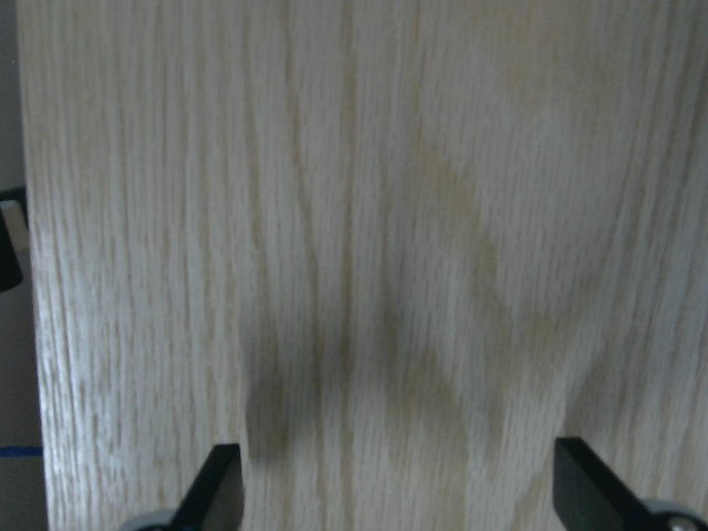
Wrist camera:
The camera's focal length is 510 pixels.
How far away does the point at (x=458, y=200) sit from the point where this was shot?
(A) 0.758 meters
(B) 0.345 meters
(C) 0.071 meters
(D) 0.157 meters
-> D
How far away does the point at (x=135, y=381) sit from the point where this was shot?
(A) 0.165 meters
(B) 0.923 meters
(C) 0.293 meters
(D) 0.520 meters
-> A
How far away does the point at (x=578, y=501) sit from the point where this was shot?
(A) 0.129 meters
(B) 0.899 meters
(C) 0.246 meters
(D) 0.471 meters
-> A
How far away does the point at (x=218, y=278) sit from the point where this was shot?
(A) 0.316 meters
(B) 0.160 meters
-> B
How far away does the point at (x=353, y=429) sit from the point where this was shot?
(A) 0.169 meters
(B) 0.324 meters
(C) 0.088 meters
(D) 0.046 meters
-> A
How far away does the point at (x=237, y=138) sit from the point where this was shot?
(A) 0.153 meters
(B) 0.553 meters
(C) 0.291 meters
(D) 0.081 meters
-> A
